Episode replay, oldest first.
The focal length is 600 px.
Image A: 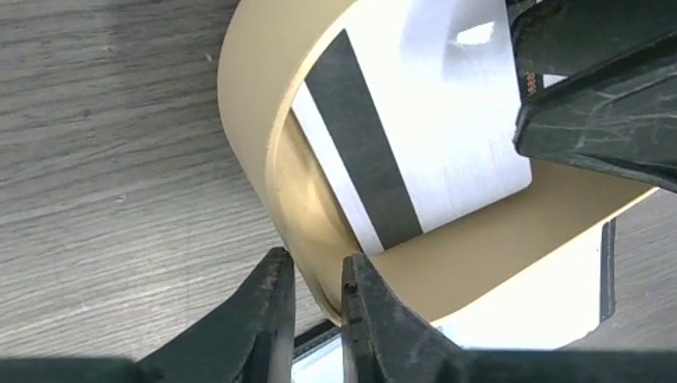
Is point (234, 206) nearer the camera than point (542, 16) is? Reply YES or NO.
NO

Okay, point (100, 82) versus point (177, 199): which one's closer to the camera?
point (100, 82)

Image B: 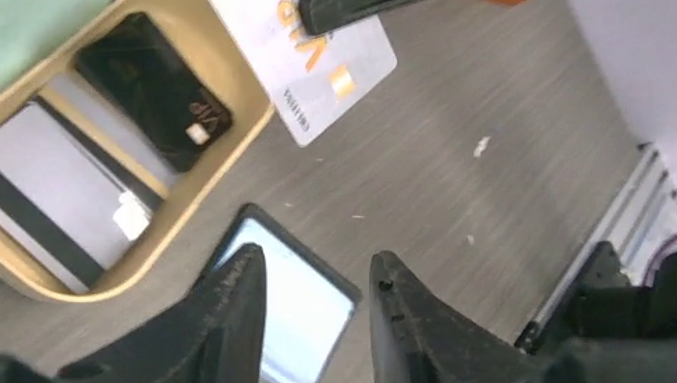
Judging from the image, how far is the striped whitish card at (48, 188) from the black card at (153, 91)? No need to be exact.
about 84 mm

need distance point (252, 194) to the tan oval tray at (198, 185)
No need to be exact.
about 66 mm

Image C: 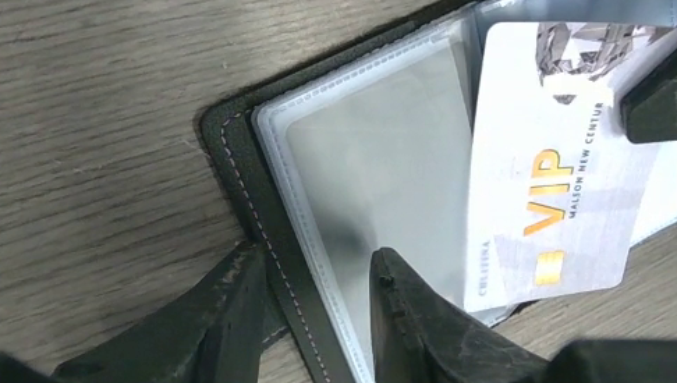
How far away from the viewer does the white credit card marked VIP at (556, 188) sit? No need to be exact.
about 173 mm

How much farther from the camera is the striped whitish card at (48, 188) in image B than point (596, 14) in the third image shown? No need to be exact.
128 mm

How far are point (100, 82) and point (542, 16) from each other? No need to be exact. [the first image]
about 101 mm

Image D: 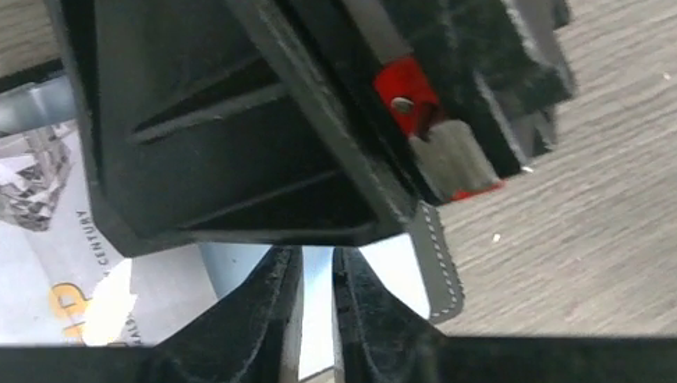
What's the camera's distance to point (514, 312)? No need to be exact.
about 197 mm

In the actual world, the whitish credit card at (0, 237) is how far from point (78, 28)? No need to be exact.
about 63 mm

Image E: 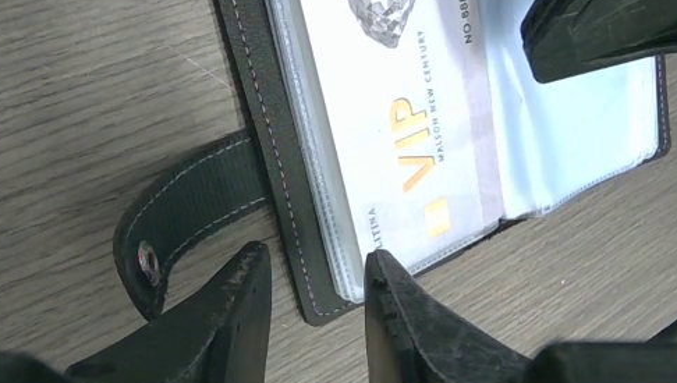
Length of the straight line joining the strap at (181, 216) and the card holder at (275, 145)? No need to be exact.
about 29 mm

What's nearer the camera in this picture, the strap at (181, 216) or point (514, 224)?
the strap at (181, 216)

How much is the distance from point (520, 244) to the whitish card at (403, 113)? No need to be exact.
about 81 mm

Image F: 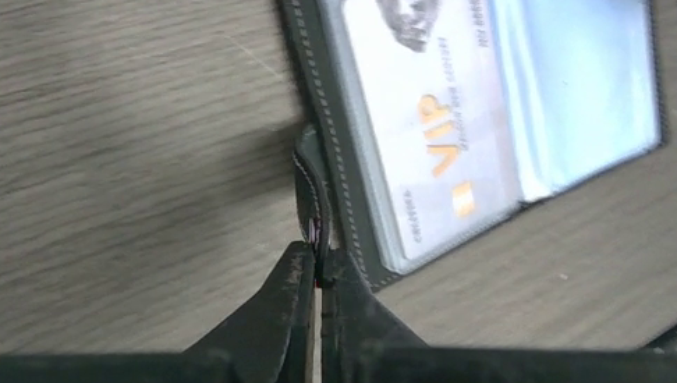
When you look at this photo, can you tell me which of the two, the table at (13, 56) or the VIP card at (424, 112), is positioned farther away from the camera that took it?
the VIP card

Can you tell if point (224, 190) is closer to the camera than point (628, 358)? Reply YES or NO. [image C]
NO

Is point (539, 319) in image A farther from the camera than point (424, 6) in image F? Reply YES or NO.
YES

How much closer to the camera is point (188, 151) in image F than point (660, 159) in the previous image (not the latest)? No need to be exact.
81 mm

